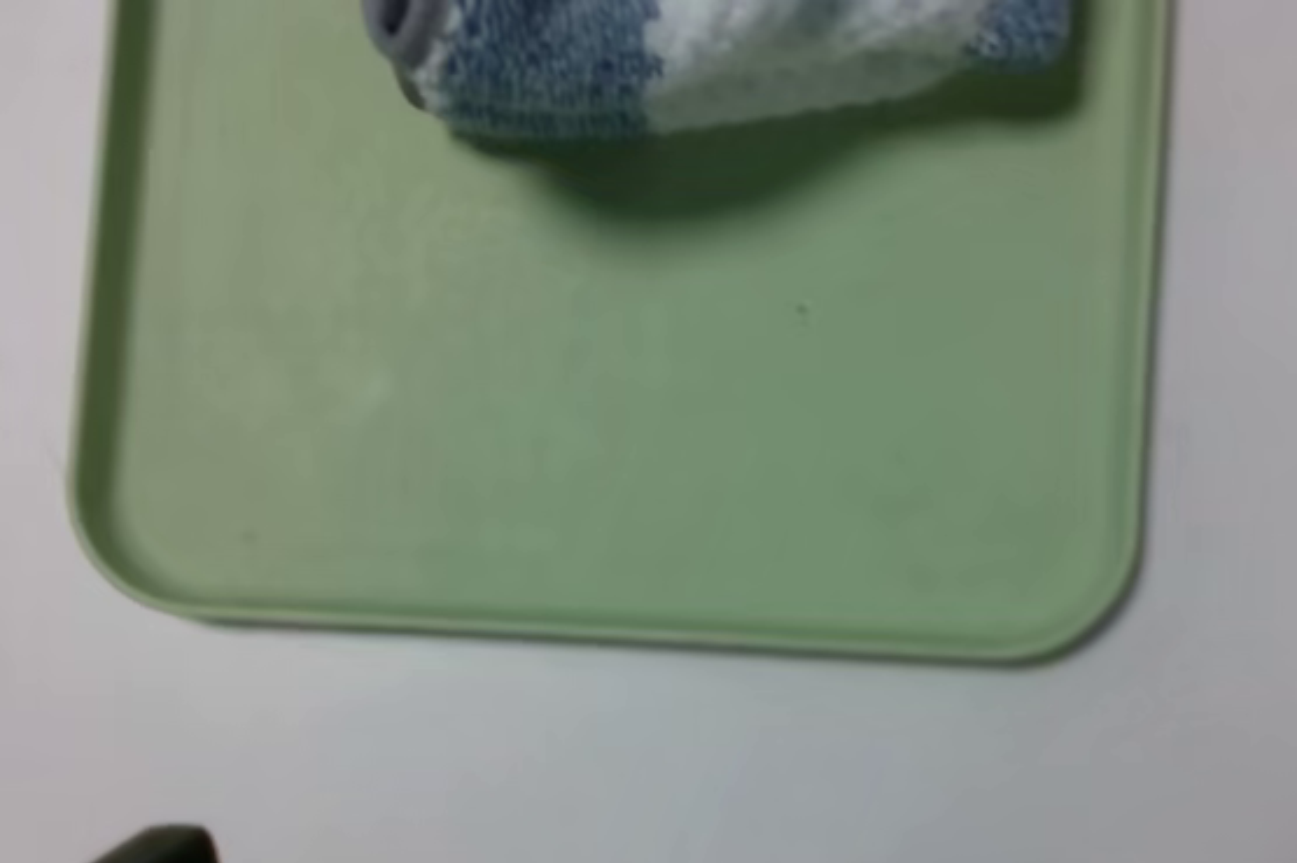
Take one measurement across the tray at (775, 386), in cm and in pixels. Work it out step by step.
Real span ≈ 27.5 cm
Edge pixels: (95, 278), (1148, 335)
Span in the image = √((1148 - 95)² + (335 - 278)²) = 1055 px
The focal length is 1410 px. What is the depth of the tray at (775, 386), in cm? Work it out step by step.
Distance = focal length × real span / span in the image = 1410 × 27.5 / 1055 = 36.8 cm
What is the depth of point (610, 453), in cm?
36.8
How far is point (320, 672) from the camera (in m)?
0.373
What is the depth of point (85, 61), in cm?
38.3
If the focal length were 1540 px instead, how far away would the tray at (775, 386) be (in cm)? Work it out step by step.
Distance = focal length × real span / span in the image = 1540 × 27.5 / 1055 = 40.1 cm
